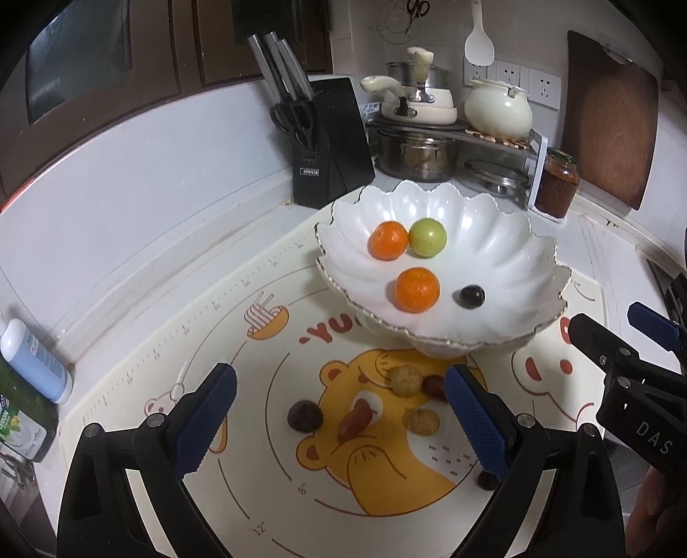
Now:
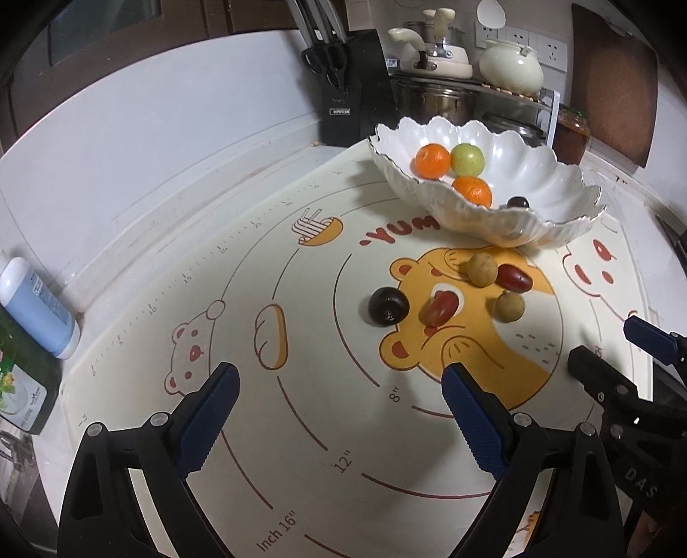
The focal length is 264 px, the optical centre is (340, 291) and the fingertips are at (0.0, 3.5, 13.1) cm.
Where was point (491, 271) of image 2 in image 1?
[412, 388]
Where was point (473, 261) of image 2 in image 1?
[397, 374]
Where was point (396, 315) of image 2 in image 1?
[312, 425]
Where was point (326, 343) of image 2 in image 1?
[256, 437]
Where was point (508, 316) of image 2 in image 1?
[420, 433]
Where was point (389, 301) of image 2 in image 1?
[305, 415]
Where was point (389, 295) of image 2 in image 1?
[306, 410]
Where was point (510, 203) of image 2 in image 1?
[462, 294]
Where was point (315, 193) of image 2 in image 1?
[273, 272]
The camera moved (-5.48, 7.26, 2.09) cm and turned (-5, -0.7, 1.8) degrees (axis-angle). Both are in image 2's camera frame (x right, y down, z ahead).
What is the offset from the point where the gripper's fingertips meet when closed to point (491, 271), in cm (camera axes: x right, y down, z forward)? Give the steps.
Same point in image 1: (412, 388)
Lens distortion: too large to triangulate
Estimated depth: about 18.0 cm
Right of the camera: about 11.7 cm
Down from the camera: about -1.6 cm
Offset = (right, down, depth) - fingertips = (11.7, -1.6, 18.0) - (0.0, 3.5, 13.1) = (11.7, -5.1, 4.9) cm
Would closing now pinch that exact spot? no
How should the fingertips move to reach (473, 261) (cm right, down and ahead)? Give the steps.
Same point in image 1: (397, 374)
Lens distortion: too large to triangulate
Estimated depth: about 18.9 cm
Right of the camera: about 10.5 cm
Down from the camera: about -2.4 cm
Offset = (right, down, depth) - fingertips = (10.5, -2.4, 18.9) - (0.0, 3.5, 13.1) = (10.5, -5.9, 5.8) cm
Would closing now pinch that exact spot? no
